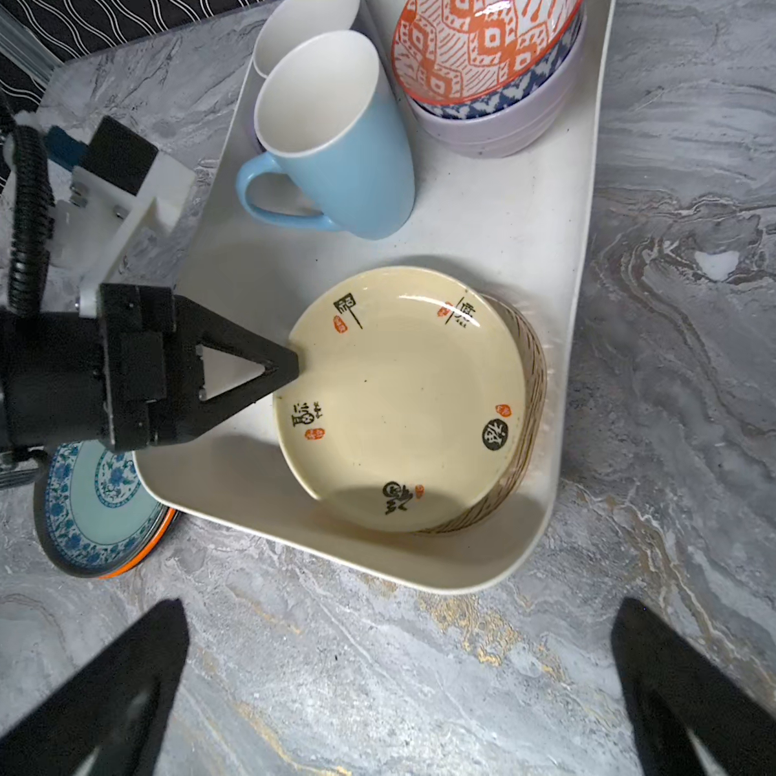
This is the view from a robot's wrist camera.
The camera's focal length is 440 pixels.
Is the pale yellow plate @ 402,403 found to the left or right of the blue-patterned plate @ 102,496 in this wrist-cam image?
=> Right.
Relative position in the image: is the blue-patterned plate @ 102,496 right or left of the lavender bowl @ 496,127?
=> Left.
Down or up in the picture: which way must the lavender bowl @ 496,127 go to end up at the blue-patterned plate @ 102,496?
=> Down.
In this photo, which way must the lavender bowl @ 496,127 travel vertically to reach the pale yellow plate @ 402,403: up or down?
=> Down.
